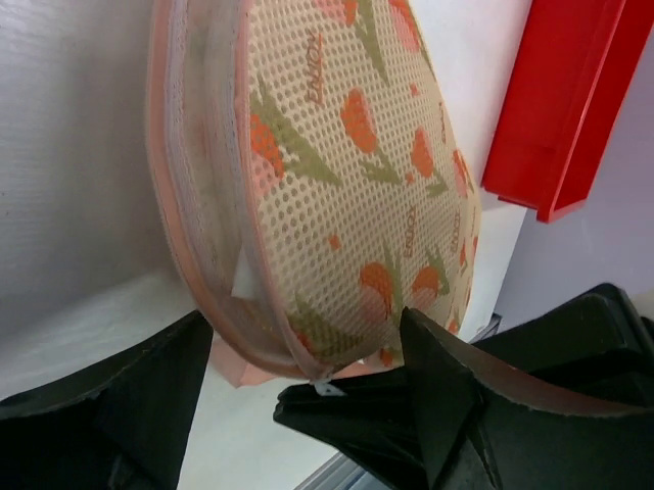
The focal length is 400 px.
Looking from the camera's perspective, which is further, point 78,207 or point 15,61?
point 78,207

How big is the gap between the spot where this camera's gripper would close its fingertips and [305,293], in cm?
3.3

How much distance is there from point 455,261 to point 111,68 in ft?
0.539

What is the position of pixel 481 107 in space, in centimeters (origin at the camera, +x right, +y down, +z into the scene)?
(14.0, -13.3, 37.3)

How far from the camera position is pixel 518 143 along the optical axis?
0.406 m

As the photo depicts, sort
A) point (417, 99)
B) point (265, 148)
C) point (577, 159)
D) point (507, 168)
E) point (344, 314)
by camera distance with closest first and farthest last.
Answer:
point (265, 148), point (344, 314), point (417, 99), point (507, 168), point (577, 159)

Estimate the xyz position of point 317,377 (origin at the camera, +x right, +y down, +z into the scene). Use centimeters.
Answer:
(-0.5, 4.3, 13.1)

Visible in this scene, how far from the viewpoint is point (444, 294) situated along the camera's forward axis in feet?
0.625

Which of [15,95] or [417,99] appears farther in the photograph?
[417,99]

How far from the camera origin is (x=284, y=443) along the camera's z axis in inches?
11.52

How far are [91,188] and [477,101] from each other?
33.3cm

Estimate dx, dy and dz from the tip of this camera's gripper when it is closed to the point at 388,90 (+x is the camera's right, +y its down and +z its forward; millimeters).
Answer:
(29, -84, 1)

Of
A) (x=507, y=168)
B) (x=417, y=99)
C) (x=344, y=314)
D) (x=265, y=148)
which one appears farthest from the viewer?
(x=507, y=168)

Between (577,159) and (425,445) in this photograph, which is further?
(577,159)

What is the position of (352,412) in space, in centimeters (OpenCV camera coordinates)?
(0.6, 5.7, 13.8)

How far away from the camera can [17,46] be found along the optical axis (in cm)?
10.9

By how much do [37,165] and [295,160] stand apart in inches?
3.18

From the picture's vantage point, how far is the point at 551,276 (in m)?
0.707

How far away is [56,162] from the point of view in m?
0.125

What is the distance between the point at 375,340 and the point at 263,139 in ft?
0.274

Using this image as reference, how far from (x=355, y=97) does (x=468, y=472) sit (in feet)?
0.368

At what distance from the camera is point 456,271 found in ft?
0.661

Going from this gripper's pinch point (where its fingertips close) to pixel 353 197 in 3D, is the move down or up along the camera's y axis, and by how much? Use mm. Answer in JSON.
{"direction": "up", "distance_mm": 41}

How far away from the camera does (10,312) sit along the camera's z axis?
128 mm

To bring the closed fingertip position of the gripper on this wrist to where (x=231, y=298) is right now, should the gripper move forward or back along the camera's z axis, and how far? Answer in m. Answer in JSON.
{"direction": "back", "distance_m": 0.035}

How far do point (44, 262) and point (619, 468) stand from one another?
15.6 centimetres

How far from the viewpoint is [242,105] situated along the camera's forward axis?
0.320 ft
